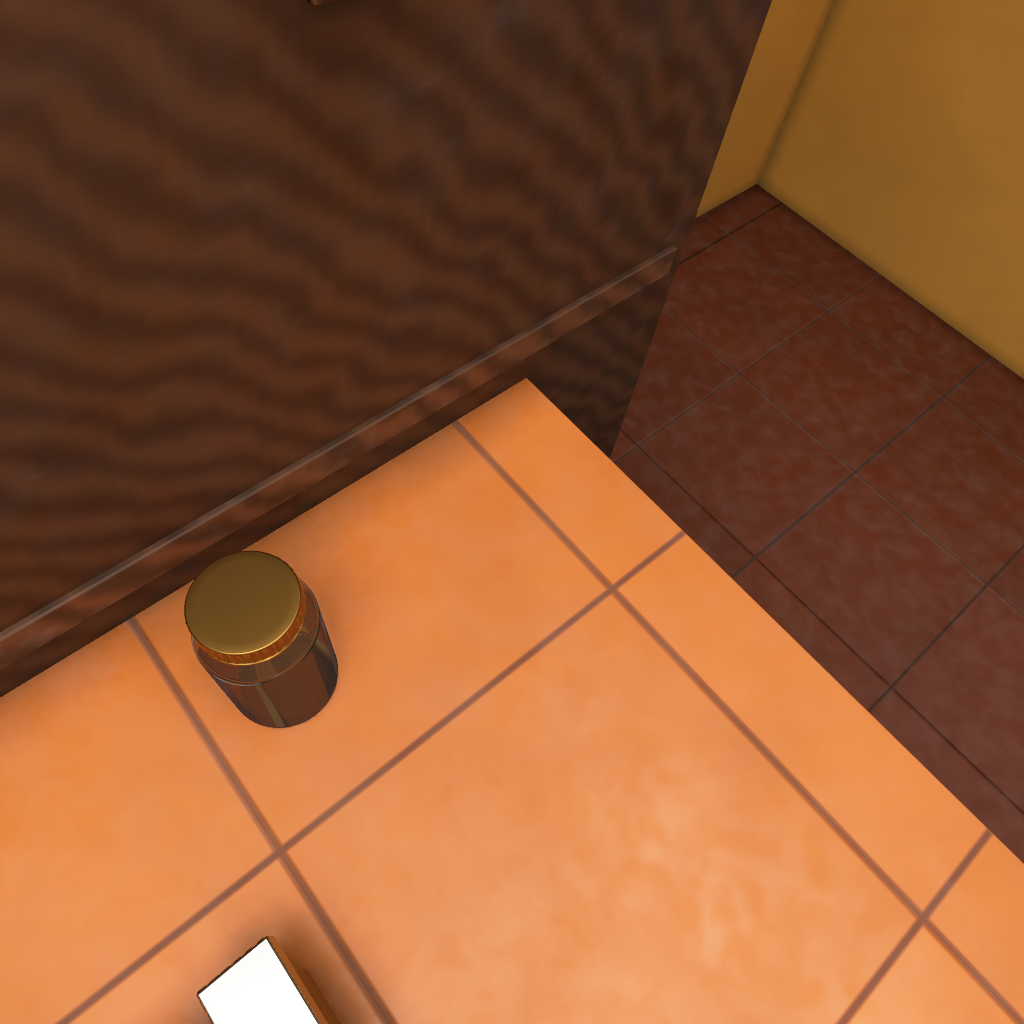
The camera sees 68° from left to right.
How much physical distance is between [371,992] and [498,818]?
0.380 feet

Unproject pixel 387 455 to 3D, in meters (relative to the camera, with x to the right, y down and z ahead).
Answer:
(-0.097, -0.044, 0.592)

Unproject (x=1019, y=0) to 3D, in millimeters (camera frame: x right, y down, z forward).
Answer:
(1033, -1041, 1546)

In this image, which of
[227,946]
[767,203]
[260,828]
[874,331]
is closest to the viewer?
[227,946]

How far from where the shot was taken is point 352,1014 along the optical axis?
41.9 centimetres

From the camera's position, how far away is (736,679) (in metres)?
0.54

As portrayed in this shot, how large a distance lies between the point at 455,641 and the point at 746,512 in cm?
127.9

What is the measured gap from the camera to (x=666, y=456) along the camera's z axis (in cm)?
173.6

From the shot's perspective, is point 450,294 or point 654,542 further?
point 654,542

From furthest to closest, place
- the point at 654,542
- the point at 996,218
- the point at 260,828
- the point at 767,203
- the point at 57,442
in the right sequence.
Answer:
the point at 767,203 > the point at 996,218 > the point at 654,542 > the point at 260,828 > the point at 57,442

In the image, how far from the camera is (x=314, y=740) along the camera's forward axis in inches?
19.29

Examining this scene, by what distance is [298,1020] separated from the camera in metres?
0.37

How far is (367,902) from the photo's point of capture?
44.7cm

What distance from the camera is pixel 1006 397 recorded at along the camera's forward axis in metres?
1.92

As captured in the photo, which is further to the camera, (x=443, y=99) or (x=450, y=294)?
(x=450, y=294)

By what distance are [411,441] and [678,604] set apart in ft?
0.79

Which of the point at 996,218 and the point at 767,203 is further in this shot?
the point at 767,203

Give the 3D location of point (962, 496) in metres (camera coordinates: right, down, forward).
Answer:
(1.039, -0.036, 1.751)

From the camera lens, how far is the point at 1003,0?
5.140 ft

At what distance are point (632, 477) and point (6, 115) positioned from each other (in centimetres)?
150.8

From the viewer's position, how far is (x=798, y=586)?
159.8 centimetres

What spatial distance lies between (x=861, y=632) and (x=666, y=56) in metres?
1.36

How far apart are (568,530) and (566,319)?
6.84 inches
